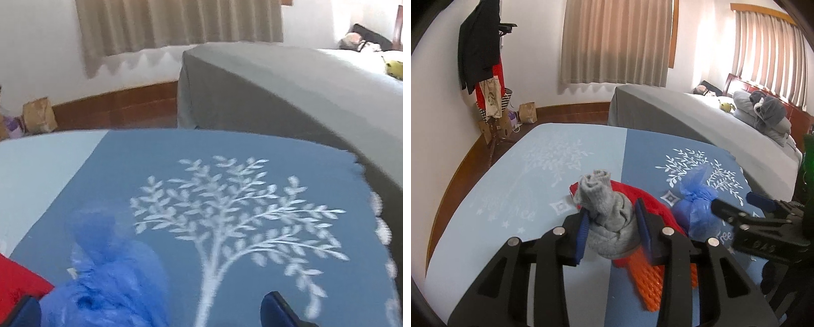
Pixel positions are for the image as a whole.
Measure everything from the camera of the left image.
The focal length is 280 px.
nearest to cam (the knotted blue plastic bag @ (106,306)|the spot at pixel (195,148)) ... the knotted blue plastic bag @ (106,306)
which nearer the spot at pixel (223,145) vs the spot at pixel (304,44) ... the spot at pixel (223,145)
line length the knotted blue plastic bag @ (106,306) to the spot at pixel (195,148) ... 22.5 cm
